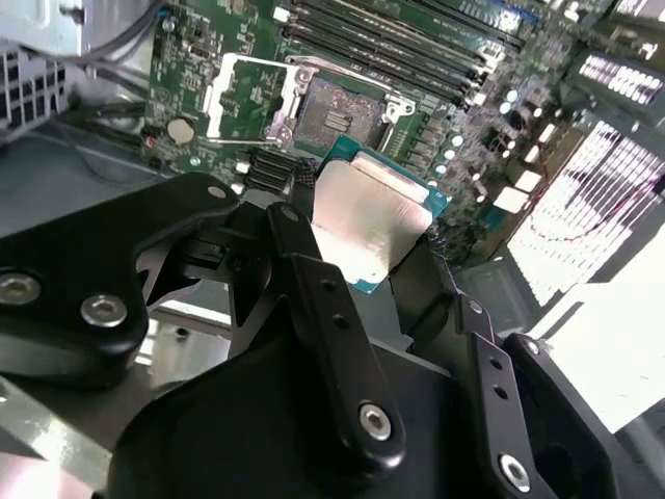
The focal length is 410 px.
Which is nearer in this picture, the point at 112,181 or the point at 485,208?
the point at 112,181

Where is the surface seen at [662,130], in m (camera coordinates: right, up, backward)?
(0.173, 0.061, -0.213)

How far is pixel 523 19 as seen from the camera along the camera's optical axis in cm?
27.3

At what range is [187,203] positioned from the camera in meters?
0.094

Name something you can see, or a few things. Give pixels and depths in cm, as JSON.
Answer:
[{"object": "cpu cover", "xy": [244, 96], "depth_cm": 31.2}]

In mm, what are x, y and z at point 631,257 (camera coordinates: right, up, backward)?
(162, -5, -219)

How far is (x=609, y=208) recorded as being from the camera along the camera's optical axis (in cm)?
24.8

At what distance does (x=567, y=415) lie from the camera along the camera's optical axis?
9.2 centimetres

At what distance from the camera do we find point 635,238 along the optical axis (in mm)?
220

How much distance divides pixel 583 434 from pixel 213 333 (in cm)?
19.9

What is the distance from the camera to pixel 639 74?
0.227 m

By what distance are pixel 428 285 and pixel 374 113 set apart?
0.694 feet

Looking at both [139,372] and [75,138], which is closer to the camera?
[139,372]

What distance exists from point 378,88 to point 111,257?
0.273 metres

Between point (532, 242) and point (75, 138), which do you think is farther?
point (75, 138)

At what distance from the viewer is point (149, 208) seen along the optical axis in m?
0.086

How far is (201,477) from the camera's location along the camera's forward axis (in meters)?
0.050
